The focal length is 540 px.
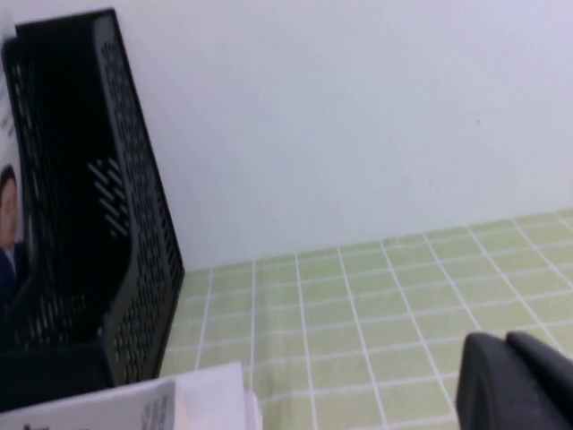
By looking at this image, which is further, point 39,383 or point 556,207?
point 556,207

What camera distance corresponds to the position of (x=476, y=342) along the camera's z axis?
0.107 m

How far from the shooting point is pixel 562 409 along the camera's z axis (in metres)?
0.082

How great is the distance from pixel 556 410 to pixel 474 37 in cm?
51.2

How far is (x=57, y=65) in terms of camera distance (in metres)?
0.510

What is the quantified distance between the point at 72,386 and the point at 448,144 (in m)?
0.425

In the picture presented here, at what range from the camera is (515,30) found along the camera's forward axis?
52.6cm

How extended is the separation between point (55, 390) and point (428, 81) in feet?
1.406

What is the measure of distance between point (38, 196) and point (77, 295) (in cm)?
10.0

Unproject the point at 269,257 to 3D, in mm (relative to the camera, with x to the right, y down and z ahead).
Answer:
(-11, 41, 611)

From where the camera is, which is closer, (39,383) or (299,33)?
(39,383)

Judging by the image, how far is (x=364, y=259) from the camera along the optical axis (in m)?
0.580

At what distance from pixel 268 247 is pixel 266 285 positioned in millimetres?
61

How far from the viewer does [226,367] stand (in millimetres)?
310

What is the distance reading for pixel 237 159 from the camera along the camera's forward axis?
1.850ft

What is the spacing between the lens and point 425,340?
1.482 ft

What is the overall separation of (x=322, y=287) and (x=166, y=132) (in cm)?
22.2

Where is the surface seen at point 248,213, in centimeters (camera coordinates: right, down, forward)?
(-3.4, -0.9, 59.1)

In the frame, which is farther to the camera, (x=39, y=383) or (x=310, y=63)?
(x=310, y=63)

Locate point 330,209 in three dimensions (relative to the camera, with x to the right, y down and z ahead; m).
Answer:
(0.057, -0.014, 0.596)

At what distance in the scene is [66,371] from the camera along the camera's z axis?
13.54 inches
